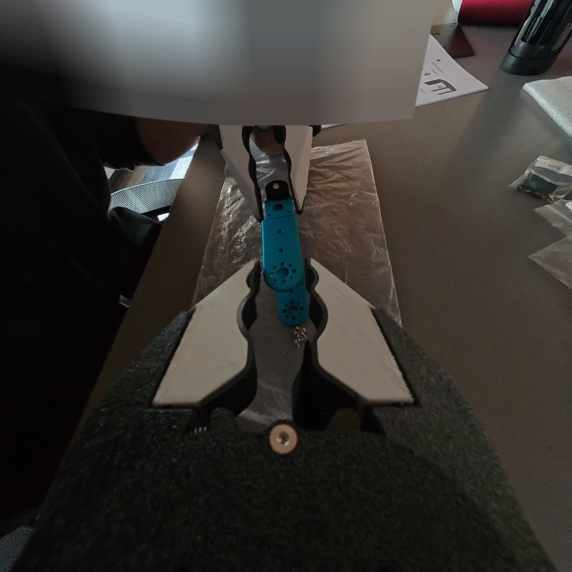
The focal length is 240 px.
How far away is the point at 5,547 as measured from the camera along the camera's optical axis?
215mm

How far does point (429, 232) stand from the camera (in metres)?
0.22

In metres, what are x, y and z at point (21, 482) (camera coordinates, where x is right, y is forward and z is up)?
(-0.229, 0.208, -0.171)

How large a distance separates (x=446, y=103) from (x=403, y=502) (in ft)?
1.39

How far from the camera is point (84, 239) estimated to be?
0.22m

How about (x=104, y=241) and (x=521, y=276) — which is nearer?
(x=521, y=276)

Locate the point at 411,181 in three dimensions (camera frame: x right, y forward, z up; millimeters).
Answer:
(131, 250, 109)

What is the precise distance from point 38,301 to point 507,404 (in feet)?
1.10

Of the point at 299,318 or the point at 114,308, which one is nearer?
the point at 299,318

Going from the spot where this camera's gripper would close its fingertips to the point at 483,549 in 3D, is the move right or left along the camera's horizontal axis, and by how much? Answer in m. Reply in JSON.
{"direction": "right", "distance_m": 0.032}

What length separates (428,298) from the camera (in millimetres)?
187

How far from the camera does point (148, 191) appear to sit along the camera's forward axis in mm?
505

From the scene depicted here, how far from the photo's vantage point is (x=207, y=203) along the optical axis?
285 millimetres

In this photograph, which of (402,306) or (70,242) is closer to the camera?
(402,306)

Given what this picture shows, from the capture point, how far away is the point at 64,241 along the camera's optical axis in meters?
0.21

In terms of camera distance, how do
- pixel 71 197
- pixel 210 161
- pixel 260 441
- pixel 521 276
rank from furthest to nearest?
pixel 210 161 → pixel 71 197 → pixel 521 276 → pixel 260 441

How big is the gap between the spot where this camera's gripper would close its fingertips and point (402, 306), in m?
0.10

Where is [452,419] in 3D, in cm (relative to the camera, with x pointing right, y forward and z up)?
(4.1, 5.9, -3.3)

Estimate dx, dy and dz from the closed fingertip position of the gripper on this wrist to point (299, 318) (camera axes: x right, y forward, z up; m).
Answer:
(0.011, 0.040, -0.041)

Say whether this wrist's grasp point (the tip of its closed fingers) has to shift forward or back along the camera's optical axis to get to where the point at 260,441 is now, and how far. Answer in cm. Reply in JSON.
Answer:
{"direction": "back", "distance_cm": 10.1}

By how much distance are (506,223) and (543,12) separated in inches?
11.21

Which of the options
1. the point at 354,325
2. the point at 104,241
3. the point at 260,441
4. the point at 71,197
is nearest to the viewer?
the point at 260,441

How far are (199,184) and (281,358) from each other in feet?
0.81

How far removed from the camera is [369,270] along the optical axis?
0.677ft

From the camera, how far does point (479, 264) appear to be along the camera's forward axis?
194 millimetres

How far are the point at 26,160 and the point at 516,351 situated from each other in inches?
14.90

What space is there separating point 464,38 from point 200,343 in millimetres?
603
